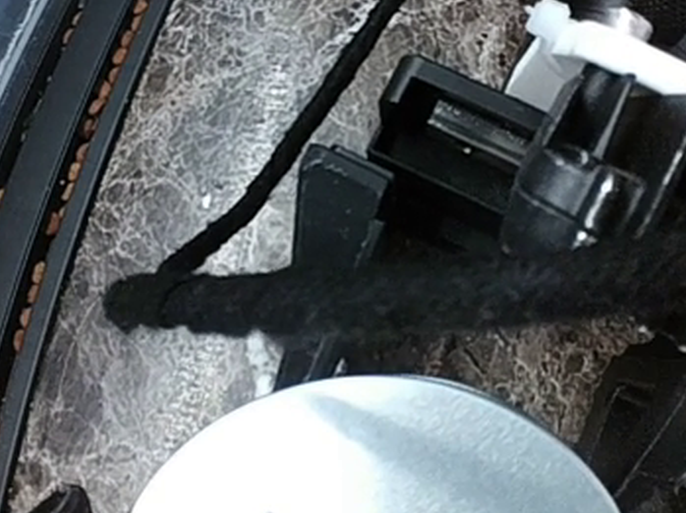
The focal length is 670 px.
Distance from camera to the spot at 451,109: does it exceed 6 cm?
Yes

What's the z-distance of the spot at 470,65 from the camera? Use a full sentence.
The photo places the spot at 470,65 at a depth of 22.9 cm.

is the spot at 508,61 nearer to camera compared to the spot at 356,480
No

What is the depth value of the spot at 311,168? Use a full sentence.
From the viewpoint of this photo, the spot at 311,168 is 14.0 cm away.

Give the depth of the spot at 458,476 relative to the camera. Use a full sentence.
The spot at 458,476 sits 9.7 cm from the camera.

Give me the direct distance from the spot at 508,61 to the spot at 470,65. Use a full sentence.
The distance separating the spot at 508,61 and the spot at 470,65 is roughly 1.4 cm.

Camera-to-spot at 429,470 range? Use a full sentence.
The camera sees the spot at 429,470 at a depth of 9.8 cm.

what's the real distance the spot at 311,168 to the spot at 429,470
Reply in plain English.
Straight-line distance, the spot at 311,168 to the spot at 429,470: 6.9 cm.

